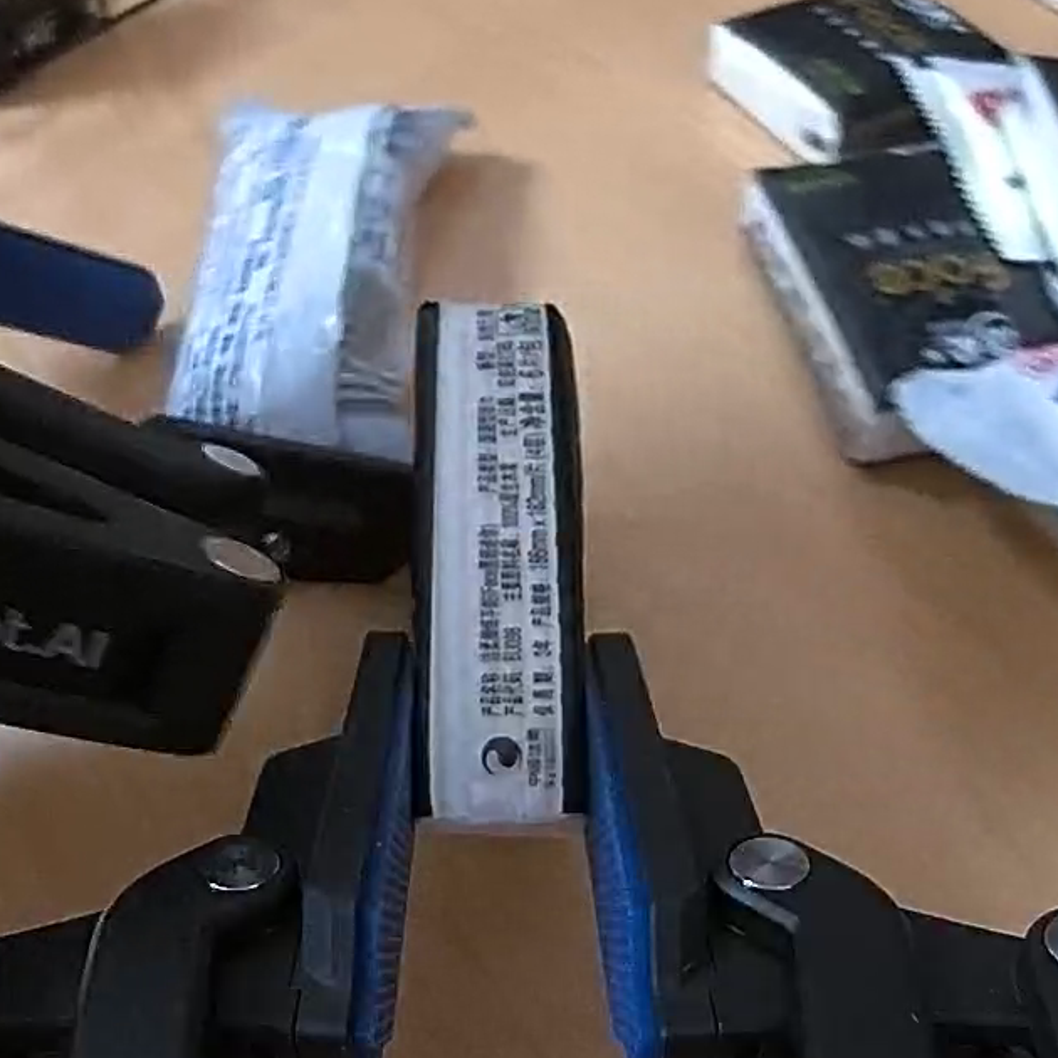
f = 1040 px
Query: I'd like to know the width of the slim black tissue pack.
Result: The slim black tissue pack: about 1.8 cm.
Query: Out of the slim black tissue pack and the packet, which is closer in?
Result: The closer one is the slim black tissue pack.
